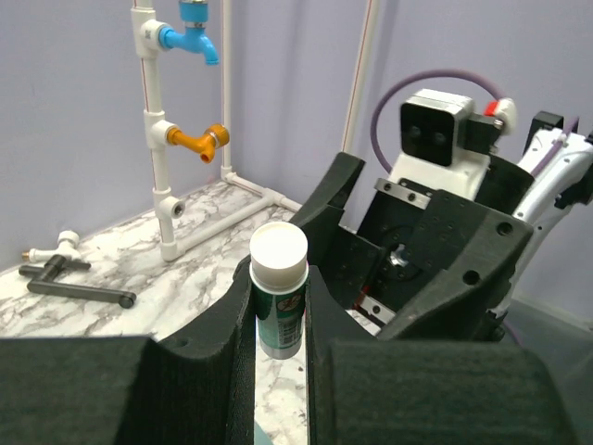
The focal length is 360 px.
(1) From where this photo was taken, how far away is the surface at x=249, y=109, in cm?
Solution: Depth: 106.8 cm.
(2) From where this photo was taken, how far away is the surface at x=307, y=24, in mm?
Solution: Somewhere near 862 mm.
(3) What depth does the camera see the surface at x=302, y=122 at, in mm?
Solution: About 988 mm.
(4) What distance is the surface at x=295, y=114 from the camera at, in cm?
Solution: It's 99.1 cm away.
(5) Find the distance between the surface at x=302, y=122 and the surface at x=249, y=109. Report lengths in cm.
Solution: Straight line: 18.5 cm.
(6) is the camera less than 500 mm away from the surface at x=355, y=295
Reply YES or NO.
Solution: YES
